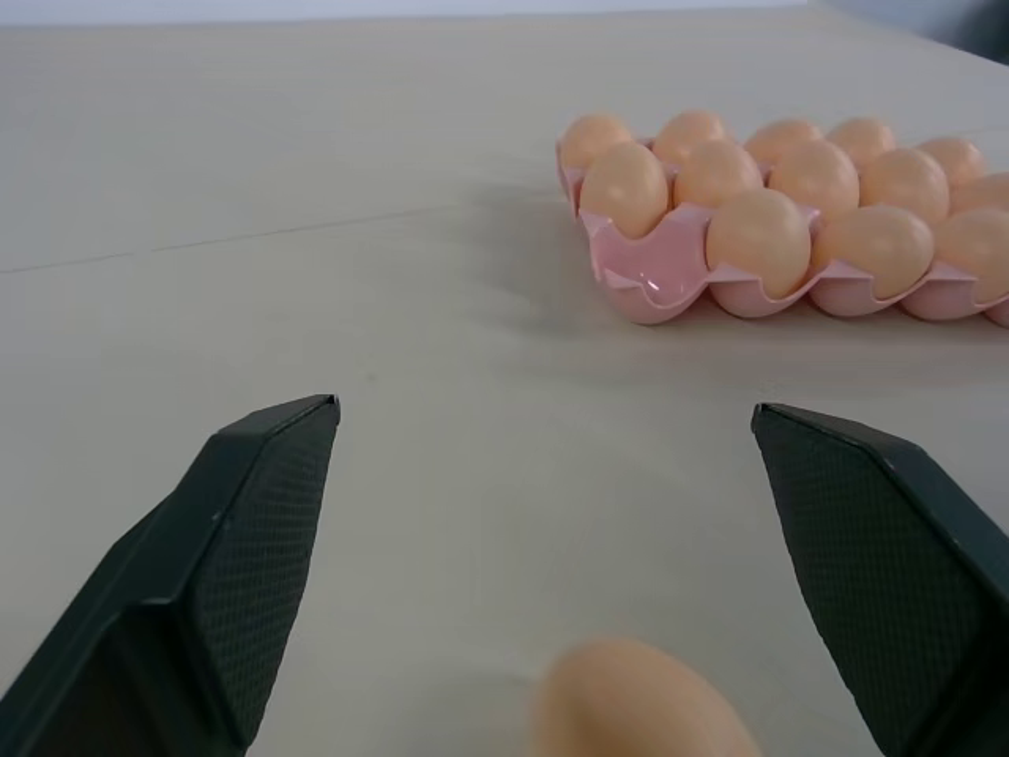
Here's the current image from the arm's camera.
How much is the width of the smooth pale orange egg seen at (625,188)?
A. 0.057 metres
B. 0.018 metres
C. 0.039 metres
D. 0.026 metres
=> C
